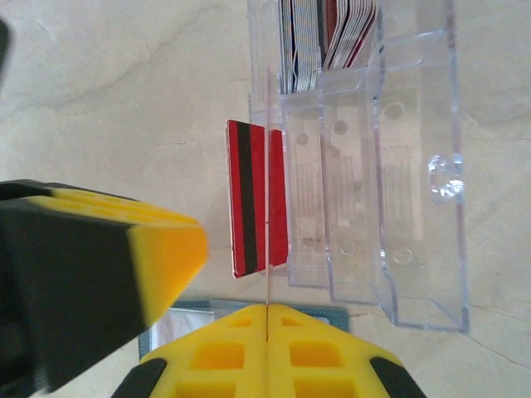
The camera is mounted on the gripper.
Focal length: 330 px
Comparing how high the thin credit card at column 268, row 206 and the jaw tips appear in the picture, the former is higher.
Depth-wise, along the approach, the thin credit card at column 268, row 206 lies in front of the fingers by 100 millimetres.
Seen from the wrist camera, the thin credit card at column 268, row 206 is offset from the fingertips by 2 millimetres right.
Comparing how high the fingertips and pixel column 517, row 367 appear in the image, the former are higher.
